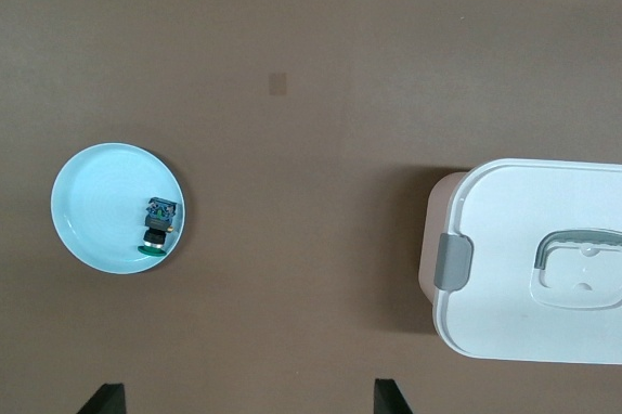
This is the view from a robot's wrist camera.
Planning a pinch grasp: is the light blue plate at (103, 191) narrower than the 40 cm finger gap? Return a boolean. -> true
